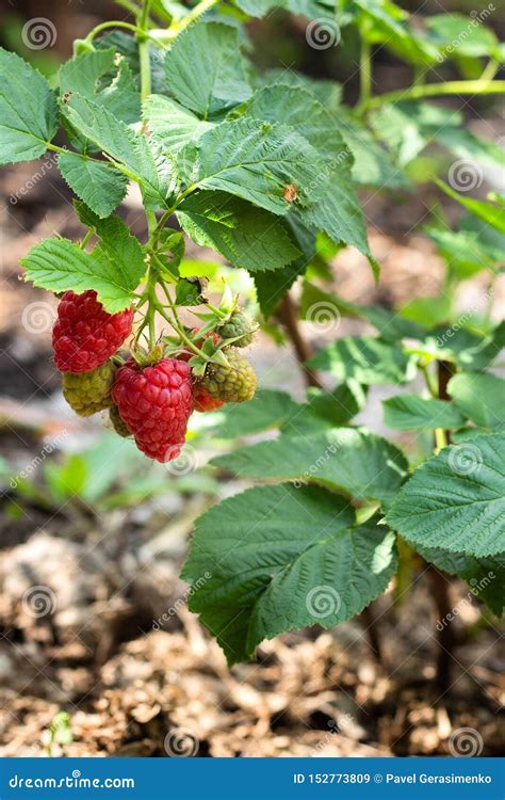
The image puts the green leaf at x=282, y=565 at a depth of 37.7 cm.
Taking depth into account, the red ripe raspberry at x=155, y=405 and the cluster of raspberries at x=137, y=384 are 0.7 cm apart.
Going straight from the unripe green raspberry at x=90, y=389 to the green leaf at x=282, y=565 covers 8.4 cm.
